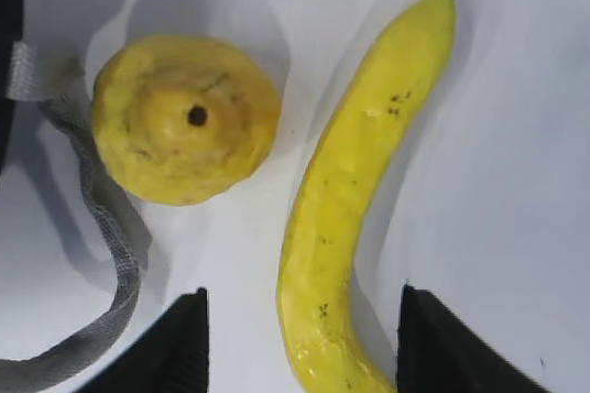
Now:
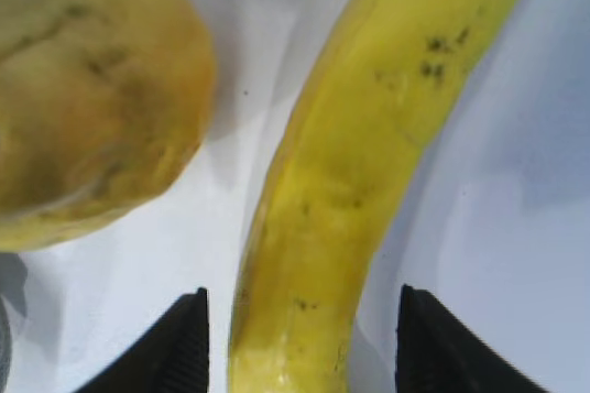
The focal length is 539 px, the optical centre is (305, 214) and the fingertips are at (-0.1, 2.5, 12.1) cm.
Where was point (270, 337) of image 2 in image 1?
[304, 261]
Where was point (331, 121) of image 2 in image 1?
[340, 136]
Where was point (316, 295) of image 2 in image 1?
[332, 235]
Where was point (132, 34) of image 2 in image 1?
[245, 89]
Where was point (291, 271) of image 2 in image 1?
[317, 219]
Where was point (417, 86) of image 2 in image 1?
[385, 118]
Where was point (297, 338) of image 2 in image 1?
[320, 262]
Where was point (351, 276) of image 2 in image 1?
[351, 226]
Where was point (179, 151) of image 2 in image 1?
[261, 149]
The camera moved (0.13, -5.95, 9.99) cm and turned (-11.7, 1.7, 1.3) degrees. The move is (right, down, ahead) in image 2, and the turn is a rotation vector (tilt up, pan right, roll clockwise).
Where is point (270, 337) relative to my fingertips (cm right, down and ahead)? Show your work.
Match in image 1: (304, 261)
Lens distortion: small
Corrected for the turn = (304, 261) rotated by (11.7, -1.7, -1.3) degrees = (288, 151)
Parallax in y = 151 − 337 = -186 px
Pixels from centre = 151 − 214 = -63 px
Depth = (focal length × move down − pixels from centre × move ahead) ÷ parallax = (539 × (-5.95) − (-63) × 9.99) ÷ (-186) = (-3207.05 − (-629.37)) ÷ (-186) = -2577.68 ÷ (-186) = 13.9 cm
Right of the camera = (x − centre x) × depth ÷ focal length = (270 − 305) × 13.9 ÷ 539 = -0.9 cm
Down from the camera = (y − centre y) × depth ÷ focal length = (337 − 214) × 13.9 ÷ 539 = 3.2 cm
Offset = (right, down, depth) − fingertips = (-0.9, 3.2, 13.9) − (-0.1, 2.5, 12.1) = (-0.8, 0.7, 1.8) cm
Would the fingertips close on that exact spot? maybe
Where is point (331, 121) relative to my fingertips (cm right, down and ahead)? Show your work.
Match in image 1: (340, 136)
Lens distortion: small
Corrected for the turn = (340, 136) rotated by (11.7, -1.7, -1.3) degrees = (322, 18)
Parallax in y = 18 − 121 = -103 px
Pixels from centre = 18 − 214 = -196 px
Depth = (focal length × move down − pixels from centre × move ahead) ÷ parallax = (539 × (-5.95) − (-196) × 9.99) ÷ (-103) = (-3207.05 − (-1958.04)) ÷ (-103) = -1249.01 ÷ (-103) = 12.1 cm
Right of the camera = (x − centre x) × depth ÷ focal length = (331 − 305) × 12.1 ÷ 539 = 0.6 cm
Down from the camera = (y − centre y) × depth ÷ focal length = (121 − 214) × 12.1 ÷ 539 = -2.1 cm
Offset = (right, down, depth) − fingertips = (0.6, -2.1, 12.1) − (-0.1, 2.5, 12.1) = (0.7, -4.6, 0.0) cm
Would the fingertips close on that exact spot? no
